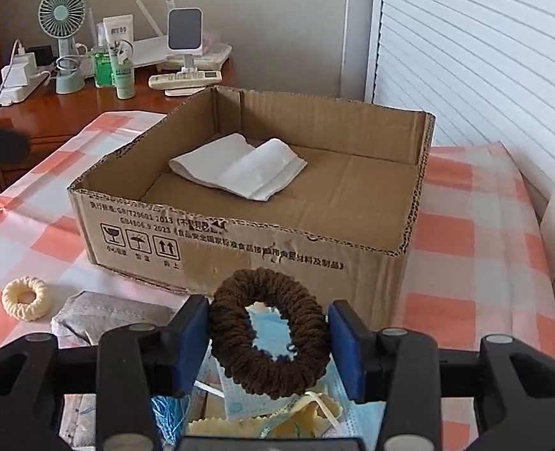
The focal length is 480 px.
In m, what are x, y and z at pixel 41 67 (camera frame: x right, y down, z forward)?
(-0.519, -0.342, 0.915)

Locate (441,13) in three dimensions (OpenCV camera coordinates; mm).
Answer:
(274, -347, 700)

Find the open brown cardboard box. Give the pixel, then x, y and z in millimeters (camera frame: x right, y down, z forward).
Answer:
(248,243), at (-19, 12, 308)

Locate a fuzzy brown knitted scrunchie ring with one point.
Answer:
(269, 339)

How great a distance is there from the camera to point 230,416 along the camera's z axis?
24.4cm

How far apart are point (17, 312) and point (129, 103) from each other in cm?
56.9

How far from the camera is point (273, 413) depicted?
0.828 feet

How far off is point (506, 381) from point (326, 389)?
0.620 ft

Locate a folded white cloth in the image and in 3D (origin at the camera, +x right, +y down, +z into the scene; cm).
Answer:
[239,168], at (-3.7, -5.5, 45.7)

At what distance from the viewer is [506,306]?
343 mm

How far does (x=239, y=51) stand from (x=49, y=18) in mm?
460

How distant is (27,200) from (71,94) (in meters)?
0.483

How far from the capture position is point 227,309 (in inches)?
5.59

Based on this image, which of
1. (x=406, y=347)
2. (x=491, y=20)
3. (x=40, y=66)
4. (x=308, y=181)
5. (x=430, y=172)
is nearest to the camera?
(x=406, y=347)

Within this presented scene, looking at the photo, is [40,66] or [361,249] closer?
[361,249]

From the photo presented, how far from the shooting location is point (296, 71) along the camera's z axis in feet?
3.703

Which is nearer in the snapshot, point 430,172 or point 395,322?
point 395,322

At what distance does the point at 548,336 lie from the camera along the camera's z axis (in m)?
0.317

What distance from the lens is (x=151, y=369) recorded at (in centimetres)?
9.7

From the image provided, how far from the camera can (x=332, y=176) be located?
0.480m
